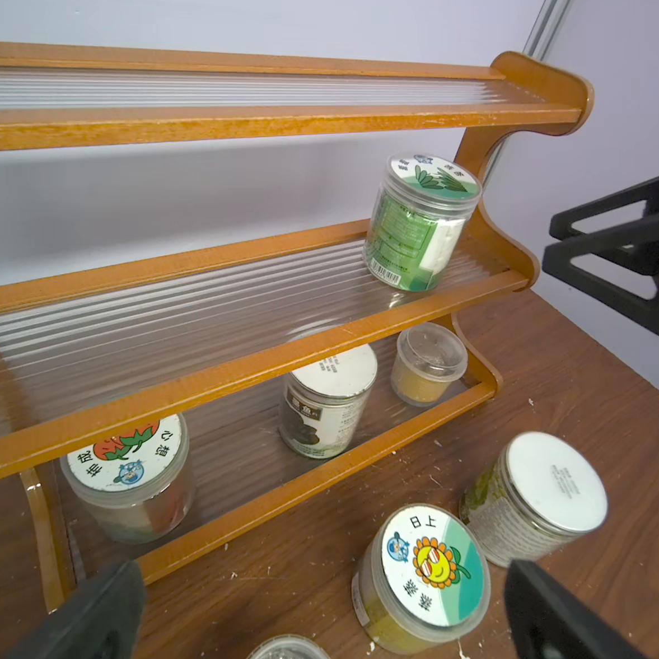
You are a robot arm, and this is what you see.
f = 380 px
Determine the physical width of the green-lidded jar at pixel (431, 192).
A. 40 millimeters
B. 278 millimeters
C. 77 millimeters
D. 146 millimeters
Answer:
C
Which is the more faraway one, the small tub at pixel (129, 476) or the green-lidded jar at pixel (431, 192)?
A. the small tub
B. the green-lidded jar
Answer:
B
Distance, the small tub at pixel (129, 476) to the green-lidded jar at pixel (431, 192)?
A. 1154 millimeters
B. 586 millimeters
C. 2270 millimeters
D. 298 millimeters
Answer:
D
